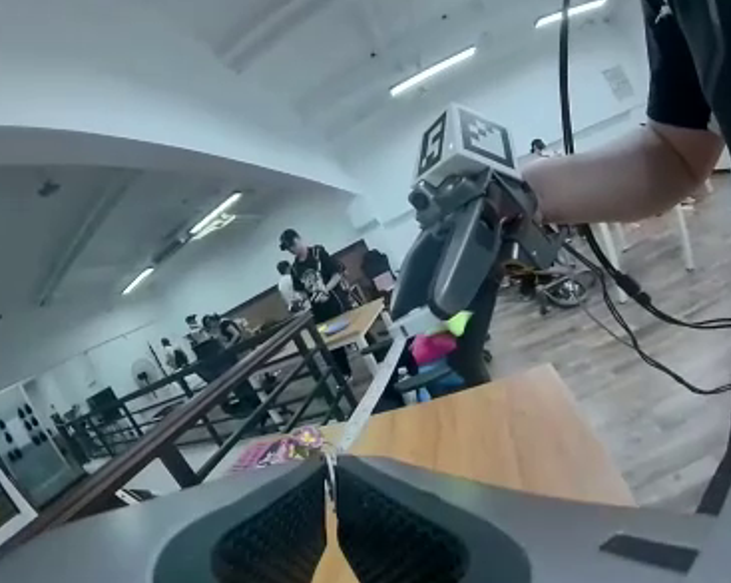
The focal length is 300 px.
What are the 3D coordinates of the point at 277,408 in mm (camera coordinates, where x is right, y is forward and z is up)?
(-753, 2427, -1032)

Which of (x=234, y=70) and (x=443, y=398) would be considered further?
(x=234, y=70)

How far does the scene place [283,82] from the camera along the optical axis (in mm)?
3114

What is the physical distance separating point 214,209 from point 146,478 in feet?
13.649

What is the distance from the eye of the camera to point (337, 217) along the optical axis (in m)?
5.180

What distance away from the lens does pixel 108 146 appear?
0.958 meters

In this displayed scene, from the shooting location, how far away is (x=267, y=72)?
279.8cm

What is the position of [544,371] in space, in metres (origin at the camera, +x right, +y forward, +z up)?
(0.441, 0.678, -0.187)

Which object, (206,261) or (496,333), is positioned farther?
(206,261)

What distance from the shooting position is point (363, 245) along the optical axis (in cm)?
522.2

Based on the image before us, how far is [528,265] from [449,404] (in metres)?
0.568

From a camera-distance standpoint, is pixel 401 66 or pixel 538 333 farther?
pixel 401 66

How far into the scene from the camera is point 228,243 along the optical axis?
5.102 metres

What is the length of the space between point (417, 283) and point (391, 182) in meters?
5.019

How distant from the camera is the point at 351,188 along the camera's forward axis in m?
4.652

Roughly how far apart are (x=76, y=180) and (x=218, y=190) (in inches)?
93.31

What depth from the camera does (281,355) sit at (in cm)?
228.8

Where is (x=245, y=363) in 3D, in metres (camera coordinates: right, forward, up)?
(-0.545, 1.279, -0.329)

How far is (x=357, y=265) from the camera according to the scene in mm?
5244

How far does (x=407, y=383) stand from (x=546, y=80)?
17.867 ft

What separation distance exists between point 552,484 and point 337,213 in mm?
5122

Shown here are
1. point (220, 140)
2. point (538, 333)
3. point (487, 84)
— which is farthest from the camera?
point (487, 84)

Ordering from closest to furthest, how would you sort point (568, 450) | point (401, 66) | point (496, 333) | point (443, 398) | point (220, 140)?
1. point (568, 450)
2. point (443, 398)
3. point (220, 140)
4. point (496, 333)
5. point (401, 66)
